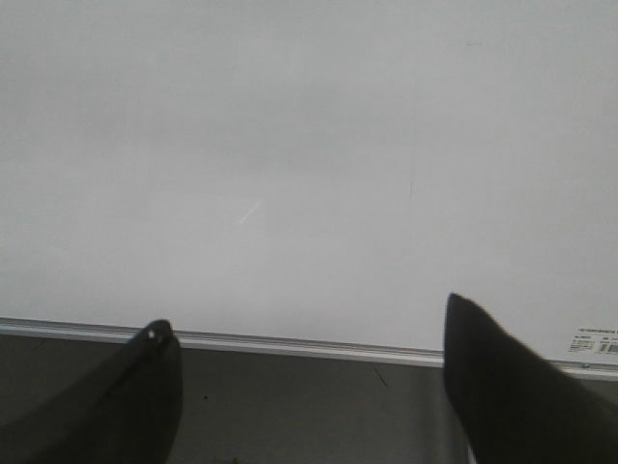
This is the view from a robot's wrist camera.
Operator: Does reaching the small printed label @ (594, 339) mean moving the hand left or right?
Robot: Right
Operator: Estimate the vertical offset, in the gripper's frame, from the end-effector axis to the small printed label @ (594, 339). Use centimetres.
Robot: Down 15.6 cm
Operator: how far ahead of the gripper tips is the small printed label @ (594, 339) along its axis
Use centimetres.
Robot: 23.5 cm
